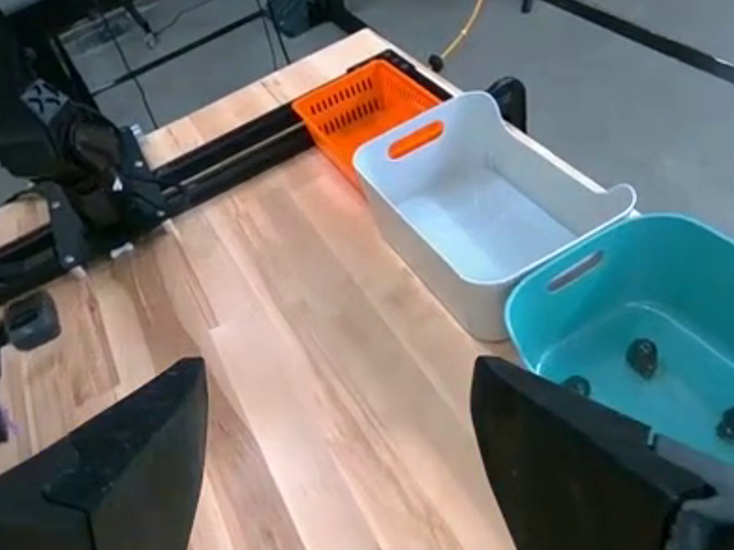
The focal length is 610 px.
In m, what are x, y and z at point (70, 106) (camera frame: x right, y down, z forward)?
(-0.274, -0.157, 0.531)

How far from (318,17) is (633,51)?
51.11 inches

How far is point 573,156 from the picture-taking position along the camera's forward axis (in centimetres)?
184.9

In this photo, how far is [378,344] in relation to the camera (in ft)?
1.608

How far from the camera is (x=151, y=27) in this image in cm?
297.6

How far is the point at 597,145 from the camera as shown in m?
1.866

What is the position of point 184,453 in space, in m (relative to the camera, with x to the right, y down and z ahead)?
(-0.026, 0.025, 0.083)

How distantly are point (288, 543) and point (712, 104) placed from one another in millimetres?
1940

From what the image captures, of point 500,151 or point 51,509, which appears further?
point 500,151

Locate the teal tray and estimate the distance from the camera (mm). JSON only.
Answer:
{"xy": [693, 342], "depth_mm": 444}

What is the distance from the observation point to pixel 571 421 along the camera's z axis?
0.266 feet

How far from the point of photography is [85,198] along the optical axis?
1.926 ft

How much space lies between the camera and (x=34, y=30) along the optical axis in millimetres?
833

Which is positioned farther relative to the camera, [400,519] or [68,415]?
[68,415]

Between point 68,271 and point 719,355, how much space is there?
58.5cm

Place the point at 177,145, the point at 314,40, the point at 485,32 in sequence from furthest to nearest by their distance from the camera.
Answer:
1. the point at 314,40
2. the point at 485,32
3. the point at 177,145

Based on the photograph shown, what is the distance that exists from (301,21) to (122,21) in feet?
3.600

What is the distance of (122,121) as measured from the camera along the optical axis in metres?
2.391
